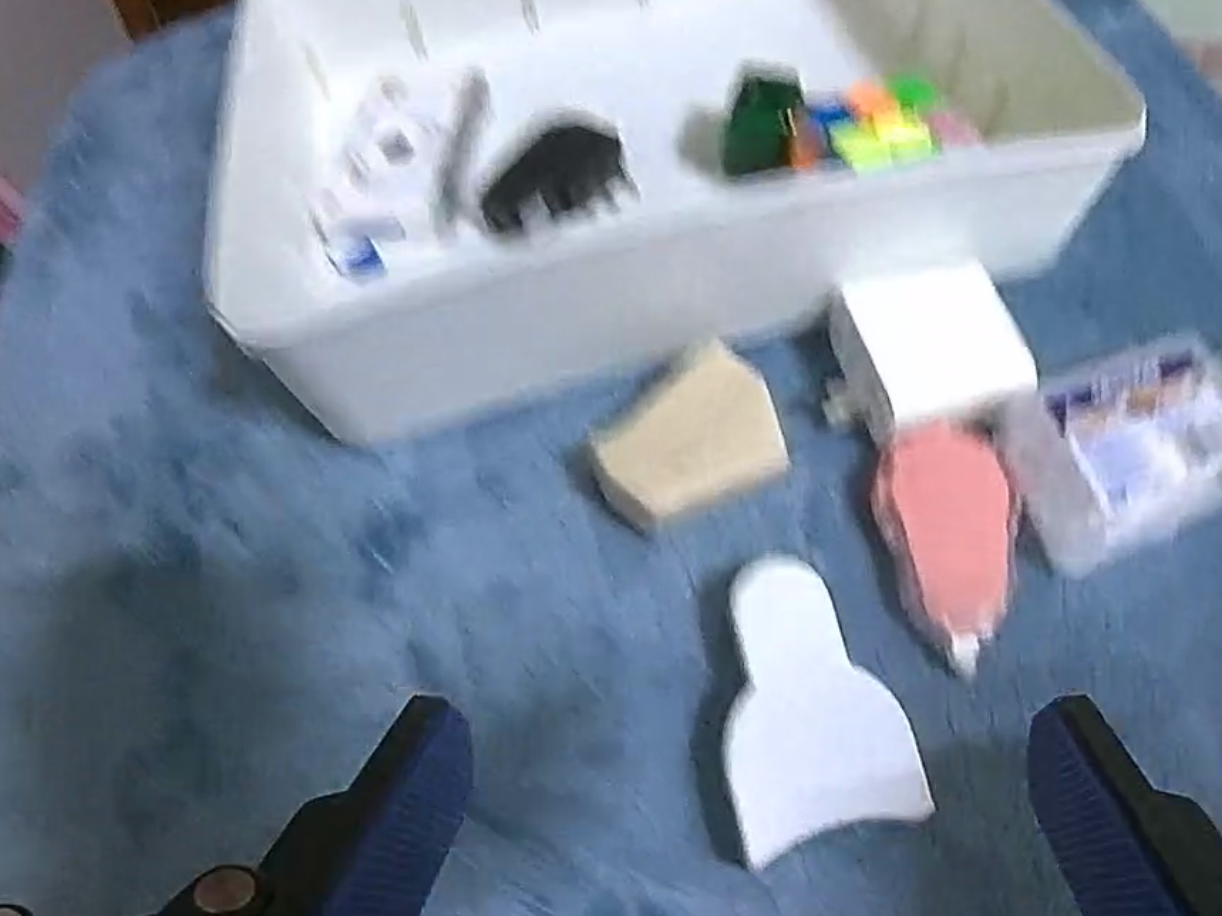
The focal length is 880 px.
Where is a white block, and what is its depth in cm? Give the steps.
Location: (932, 340)
Endpoints: (841, 366), (1018, 326)
Size in pixels = sqrt((1018 - 841)**2 + (366 - 326)**2) = 181 px
Physical size ~ 6.2 cm
Depth = focal length * physical size / size in pixels = 880 * 6.2 / 181 = 30.1 cm
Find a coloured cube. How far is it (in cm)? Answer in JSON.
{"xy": [857, 137], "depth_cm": 28.5}
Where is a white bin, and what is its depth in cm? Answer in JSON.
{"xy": [598, 326], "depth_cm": 26.2}
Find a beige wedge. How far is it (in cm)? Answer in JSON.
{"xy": [690, 454], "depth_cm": 26.3}
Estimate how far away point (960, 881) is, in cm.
22.9
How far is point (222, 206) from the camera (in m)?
0.22
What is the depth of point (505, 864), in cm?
22.6
